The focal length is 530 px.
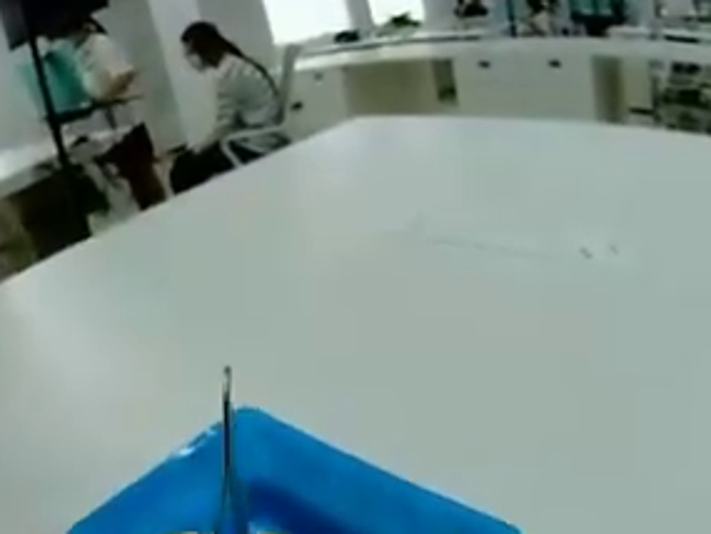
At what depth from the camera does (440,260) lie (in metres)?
0.518

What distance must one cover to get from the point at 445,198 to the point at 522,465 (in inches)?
17.48

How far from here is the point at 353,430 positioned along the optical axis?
321mm

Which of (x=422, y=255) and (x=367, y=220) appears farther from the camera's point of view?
(x=367, y=220)

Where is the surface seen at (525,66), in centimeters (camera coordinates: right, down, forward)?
(88.8, -97.6, 240.4)

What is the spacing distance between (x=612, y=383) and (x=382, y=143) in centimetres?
74.1

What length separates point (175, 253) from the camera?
0.633 meters

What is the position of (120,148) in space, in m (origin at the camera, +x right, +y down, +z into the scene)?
(-1.142, -0.605, 2.382)

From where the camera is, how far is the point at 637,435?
10.91 inches

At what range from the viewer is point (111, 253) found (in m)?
0.672

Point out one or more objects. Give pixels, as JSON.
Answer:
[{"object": "tweezers", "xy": [230, 480]}]

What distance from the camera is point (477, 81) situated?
2595 millimetres

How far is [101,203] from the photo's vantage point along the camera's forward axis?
2174 mm

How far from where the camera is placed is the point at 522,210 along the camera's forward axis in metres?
0.603

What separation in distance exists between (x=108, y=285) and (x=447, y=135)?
67.0 cm

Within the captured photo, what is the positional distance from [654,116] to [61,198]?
13.522 feet

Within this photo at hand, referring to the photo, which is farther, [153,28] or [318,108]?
[153,28]

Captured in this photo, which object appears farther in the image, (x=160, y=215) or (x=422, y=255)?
(x=160, y=215)
